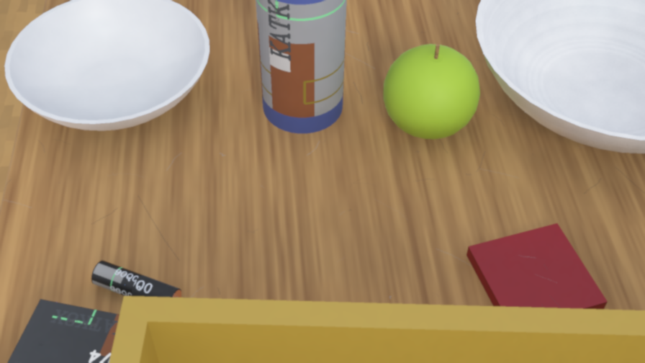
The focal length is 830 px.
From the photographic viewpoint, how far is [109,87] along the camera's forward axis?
1.894 ft

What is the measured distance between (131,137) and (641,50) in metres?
0.368

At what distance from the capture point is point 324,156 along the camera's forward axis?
54.1cm

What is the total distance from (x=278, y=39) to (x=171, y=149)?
107 millimetres

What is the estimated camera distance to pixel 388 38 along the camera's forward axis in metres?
0.621

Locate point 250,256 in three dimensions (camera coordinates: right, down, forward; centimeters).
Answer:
(-4.2, 4.4, 48.8)

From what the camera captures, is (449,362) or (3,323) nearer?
(449,362)

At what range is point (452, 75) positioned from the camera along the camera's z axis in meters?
0.512

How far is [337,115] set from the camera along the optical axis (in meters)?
0.562

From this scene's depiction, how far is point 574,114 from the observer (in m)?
0.562

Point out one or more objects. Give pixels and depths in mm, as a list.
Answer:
- battery [130, 282]: 459 mm
- tile [535, 271]: 472 mm
- bowl [107, 62]: 595 mm

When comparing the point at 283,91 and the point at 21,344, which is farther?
the point at 283,91

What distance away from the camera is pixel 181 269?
48.2 cm

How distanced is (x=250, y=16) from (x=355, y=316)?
369mm

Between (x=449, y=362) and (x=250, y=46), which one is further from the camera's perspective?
(x=250, y=46)

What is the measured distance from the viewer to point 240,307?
1.065 ft

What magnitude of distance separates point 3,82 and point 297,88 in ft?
4.624

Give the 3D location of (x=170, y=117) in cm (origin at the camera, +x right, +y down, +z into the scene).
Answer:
(-10.3, -4.3, 56.4)
